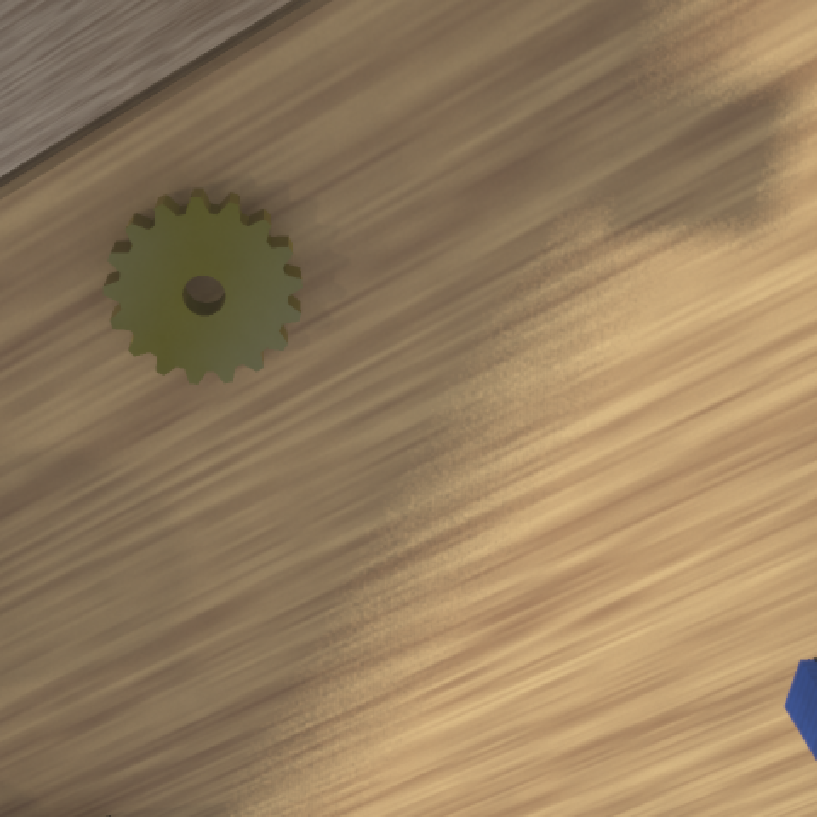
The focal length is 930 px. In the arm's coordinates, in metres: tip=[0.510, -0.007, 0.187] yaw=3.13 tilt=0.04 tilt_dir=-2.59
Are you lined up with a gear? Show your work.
Gear: pixel (211, 254)
Spot straight below the gripper: (326, 311)
Gap right in the picture ≈ -0.025 m
Gap up in the picture ≈ 0.017 m
Picture right, in the arm's axes = (cos(yaw), sin(yaw)) = (cos(3.13), sin(3.13)) = (-1.000, 0.012)
Picture up, in the arm's axes = (-sin(yaw), cos(yaw)) = (-0.012, -1.000)
Move = gap right * picture right + gap up * picture up = -0.025 * (-1.000, 0.012) + 0.017 * (-0.012, -1.000) = (0.025, -0.017) m
Target = tip + move = (0.510, -0.007) + (0.025, -0.017) = (0.535, -0.024) m
Distance to move = sqrt(0.025^2 + (-0.017)^2) = 0.030 m
Lined up (within 0.02 m)? 0.030 >= 0.02, so no
